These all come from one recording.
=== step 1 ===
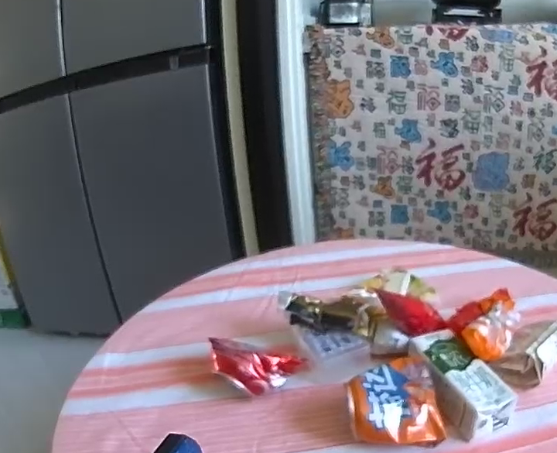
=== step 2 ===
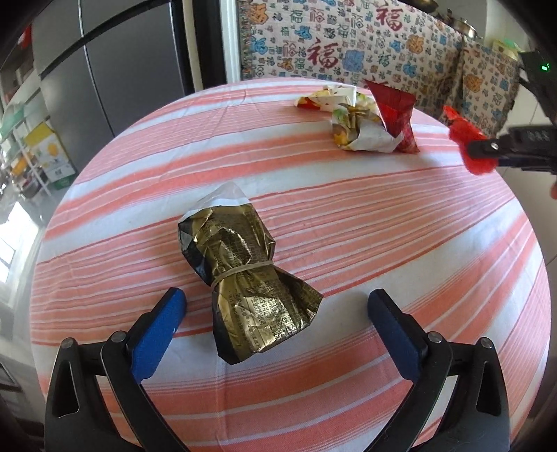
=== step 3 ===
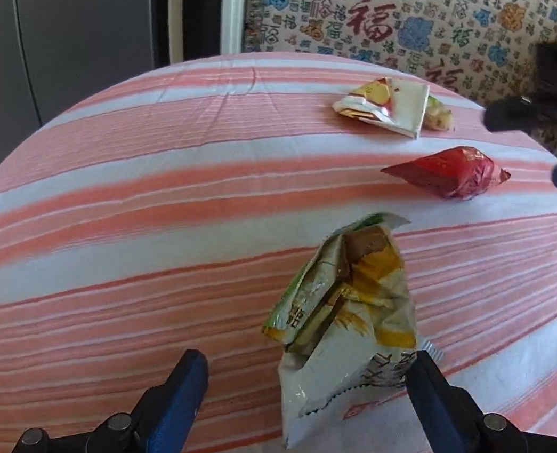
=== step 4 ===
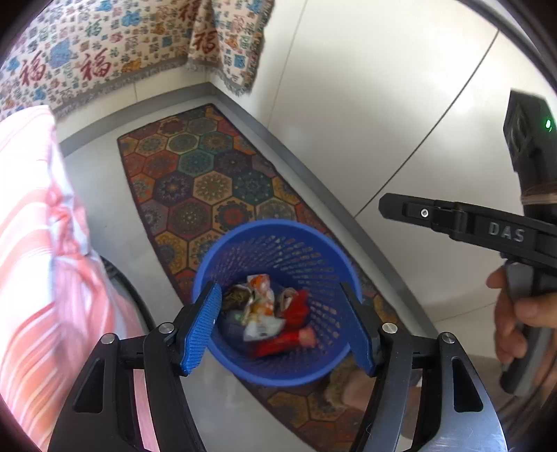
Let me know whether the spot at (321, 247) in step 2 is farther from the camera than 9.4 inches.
No
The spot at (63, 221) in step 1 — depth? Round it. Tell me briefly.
Estimated at 47 inches.
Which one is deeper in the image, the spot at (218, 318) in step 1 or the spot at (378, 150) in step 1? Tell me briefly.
Probably the spot at (378, 150) in step 1.
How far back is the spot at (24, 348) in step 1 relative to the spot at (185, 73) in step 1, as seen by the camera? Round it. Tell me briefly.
16 inches farther.
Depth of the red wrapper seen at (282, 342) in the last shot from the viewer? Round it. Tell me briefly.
It's roughly 15 inches from the lens.
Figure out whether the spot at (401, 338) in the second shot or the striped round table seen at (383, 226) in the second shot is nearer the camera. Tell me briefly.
Closer: the spot at (401, 338) in the second shot
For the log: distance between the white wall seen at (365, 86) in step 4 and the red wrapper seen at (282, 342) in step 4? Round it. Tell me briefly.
The distance is about 22 inches.
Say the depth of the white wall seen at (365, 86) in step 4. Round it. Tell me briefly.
That's 14 inches.
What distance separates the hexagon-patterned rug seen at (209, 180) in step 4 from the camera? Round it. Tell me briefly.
Somewhere near 25 inches.
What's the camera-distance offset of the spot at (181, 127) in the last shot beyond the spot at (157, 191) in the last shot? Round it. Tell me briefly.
Just about 6 inches.
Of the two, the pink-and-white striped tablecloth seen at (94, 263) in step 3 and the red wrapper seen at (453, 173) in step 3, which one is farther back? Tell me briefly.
The red wrapper, it's more distant.
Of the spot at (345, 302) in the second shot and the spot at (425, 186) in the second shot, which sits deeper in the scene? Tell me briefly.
I think the spot at (425, 186) in the second shot.
